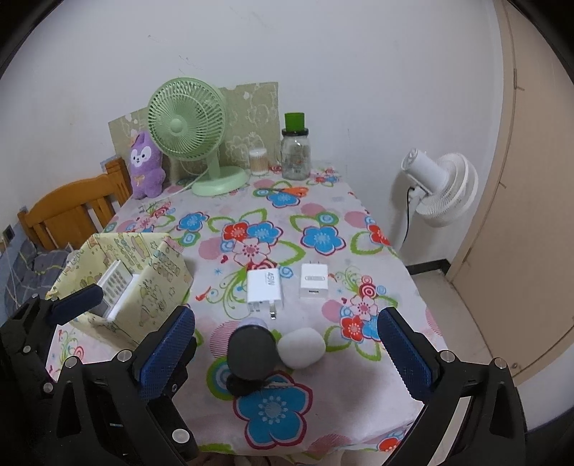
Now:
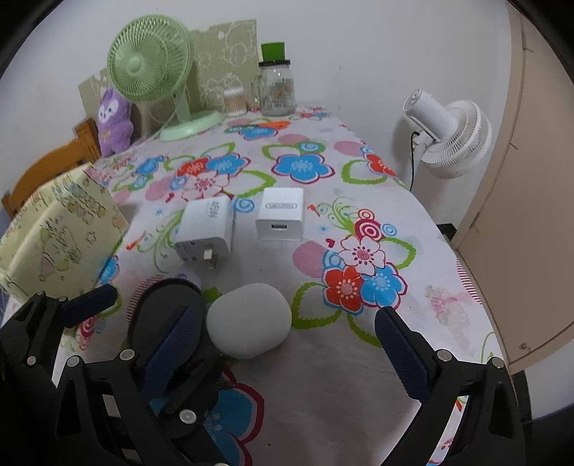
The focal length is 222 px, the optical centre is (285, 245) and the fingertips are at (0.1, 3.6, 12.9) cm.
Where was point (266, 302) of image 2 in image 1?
[311, 338]
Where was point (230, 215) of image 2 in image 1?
[279, 281]
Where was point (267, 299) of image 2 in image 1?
[312, 336]
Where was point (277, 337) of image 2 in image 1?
[318, 357]
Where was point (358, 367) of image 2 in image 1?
[362, 372]
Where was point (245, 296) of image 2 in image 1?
[299, 335]
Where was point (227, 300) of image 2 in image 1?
[289, 338]
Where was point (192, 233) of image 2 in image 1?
[259, 296]
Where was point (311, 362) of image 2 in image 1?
[337, 370]
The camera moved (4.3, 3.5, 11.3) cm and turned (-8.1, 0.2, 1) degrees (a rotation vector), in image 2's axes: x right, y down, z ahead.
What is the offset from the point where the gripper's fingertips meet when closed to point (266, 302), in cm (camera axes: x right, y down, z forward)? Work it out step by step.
Match in image 1: (311, 338)
Lens distortion: too large to triangulate
Estimated depth ≈ 13.6 cm
Right of the camera = (x − centre x) × depth / focal length = (266 − 285) × 13.6 / 222 = -1.2 cm
Down from the camera = (y − centre y) × depth / focal length = (302 − 245) × 13.6 / 222 = 3.5 cm
From the fingertips = (right, down, depth) − fingertips = (-1.2, 3.5, 13.6) − (0.1, 3.6, 12.9) = (-1.3, -0.1, 0.7) cm
Would closing now pinch that exact spot? maybe
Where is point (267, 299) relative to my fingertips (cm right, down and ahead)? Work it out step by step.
Match in image 1: (312, 336)
Lens distortion: too large to triangulate
Estimated depth ≈ 13.7 cm
Right of the camera = (x − centre x) × depth / focal length = (267 − 285) × 13.7 / 222 = -1.1 cm
Down from the camera = (y − centre y) × depth / focal length = (299 − 245) × 13.7 / 222 = 3.3 cm
From the fingertips = (right, down, depth) − fingertips = (-1.1, 3.3, 13.7) − (0.1, 3.6, 12.9) = (-1.2, -0.3, 0.8) cm
Would closing now pinch that exact spot? maybe
